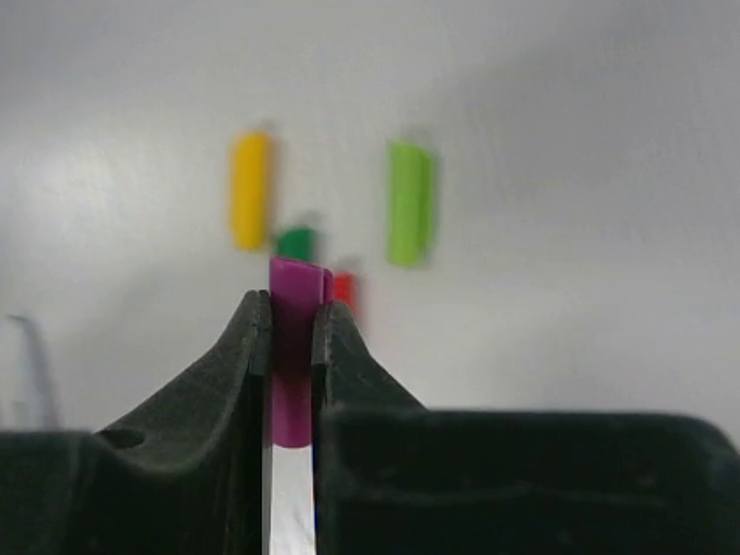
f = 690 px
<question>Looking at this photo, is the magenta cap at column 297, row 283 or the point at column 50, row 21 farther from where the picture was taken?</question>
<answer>Ranking the magenta cap at column 297, row 283 and the point at column 50, row 21 by depth, the farther comes out as the point at column 50, row 21.</answer>
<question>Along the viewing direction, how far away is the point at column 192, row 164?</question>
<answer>The estimated depth of the point at column 192, row 164 from the camera is 25 cm.</answer>
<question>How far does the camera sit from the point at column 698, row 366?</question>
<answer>The point at column 698, row 366 is at a depth of 23 cm.</answer>
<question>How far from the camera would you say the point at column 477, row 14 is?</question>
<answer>In this image, the depth of the point at column 477, row 14 is roughly 23 cm.</answer>
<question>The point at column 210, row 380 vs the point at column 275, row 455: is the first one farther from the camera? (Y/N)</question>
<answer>N.</answer>
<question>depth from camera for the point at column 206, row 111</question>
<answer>The depth at the point at column 206, row 111 is 25 cm.</answer>
